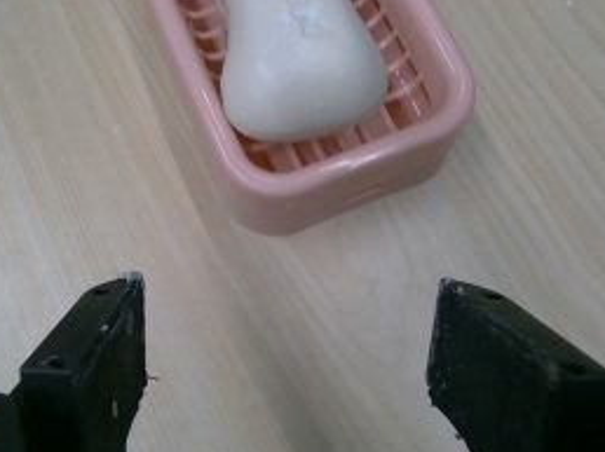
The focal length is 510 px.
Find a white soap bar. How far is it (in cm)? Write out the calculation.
Pixel: (303, 73)
Endpoints: (226, 66), (383, 66)
Size in the image = 383 - 226 = 157 px
True size: about 4.5 cm
Depth = focal length * true size / size in the image = 510 * 4.5 / 157 = 14.6 cm
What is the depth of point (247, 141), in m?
0.159
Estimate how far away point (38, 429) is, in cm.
6.9
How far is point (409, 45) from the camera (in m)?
0.169
